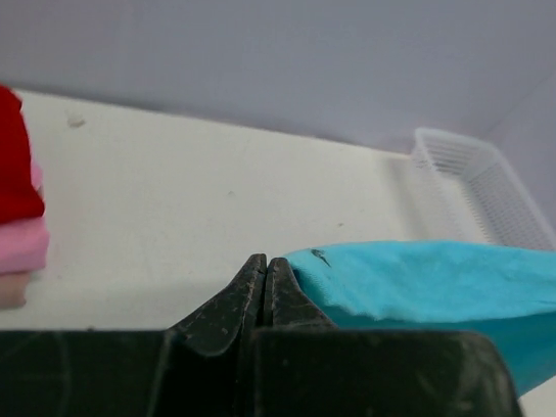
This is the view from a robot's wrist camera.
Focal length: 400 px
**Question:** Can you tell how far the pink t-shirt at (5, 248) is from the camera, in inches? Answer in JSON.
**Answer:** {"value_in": 16.4}

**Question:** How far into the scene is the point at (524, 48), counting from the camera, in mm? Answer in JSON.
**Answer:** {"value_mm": 763}

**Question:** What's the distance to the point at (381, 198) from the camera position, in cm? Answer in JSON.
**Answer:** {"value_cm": 81.1}

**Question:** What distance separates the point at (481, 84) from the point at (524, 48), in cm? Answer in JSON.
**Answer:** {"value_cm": 9.4}

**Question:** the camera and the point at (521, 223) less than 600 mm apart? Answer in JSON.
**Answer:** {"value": false}

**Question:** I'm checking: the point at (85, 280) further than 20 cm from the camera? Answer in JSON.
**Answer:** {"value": true}

